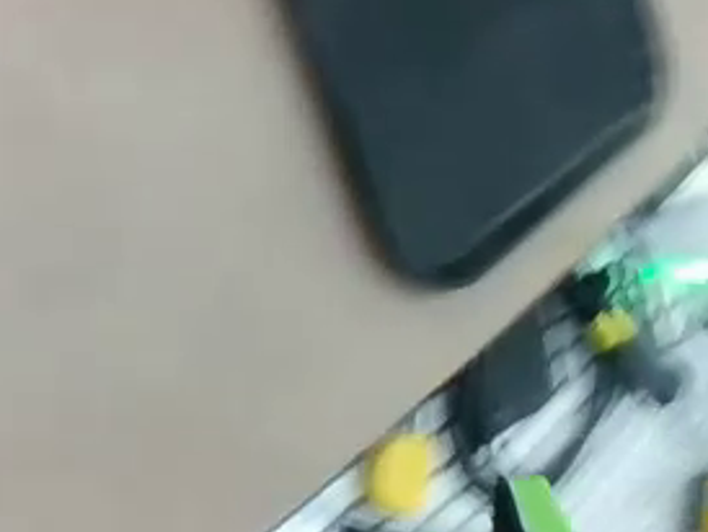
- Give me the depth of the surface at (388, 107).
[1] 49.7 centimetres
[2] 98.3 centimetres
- [1]
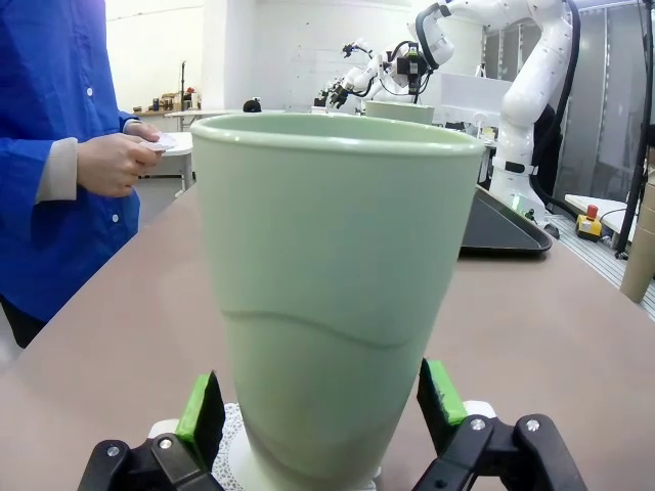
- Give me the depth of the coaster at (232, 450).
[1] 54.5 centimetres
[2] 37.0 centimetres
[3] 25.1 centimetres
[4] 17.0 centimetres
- [4]
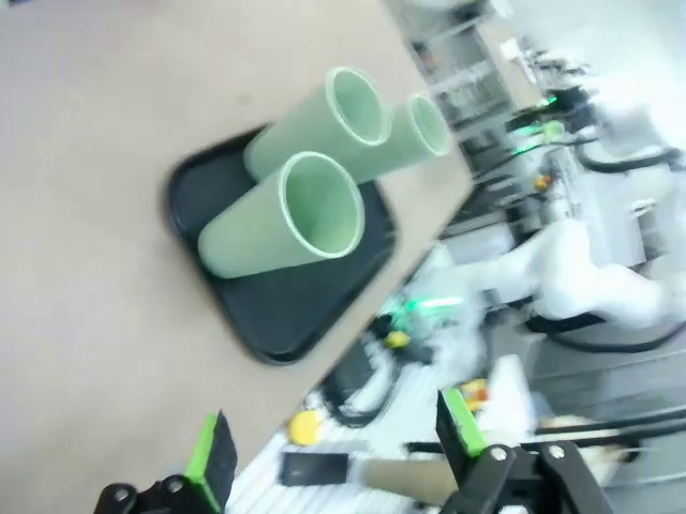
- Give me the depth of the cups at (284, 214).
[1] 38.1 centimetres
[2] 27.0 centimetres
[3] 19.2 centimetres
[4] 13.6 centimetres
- [2]
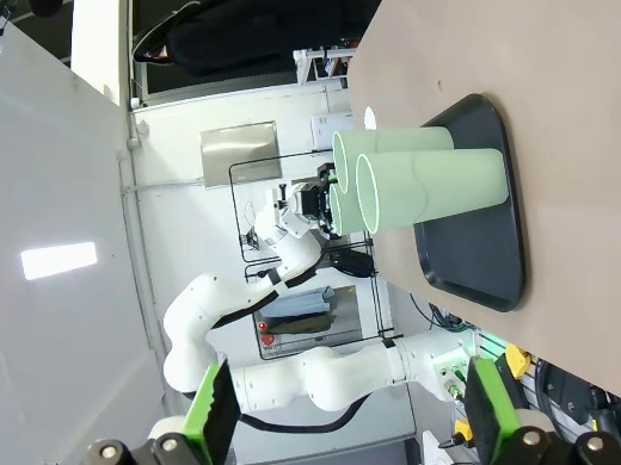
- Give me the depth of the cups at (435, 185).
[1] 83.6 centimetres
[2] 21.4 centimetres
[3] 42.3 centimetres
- [3]
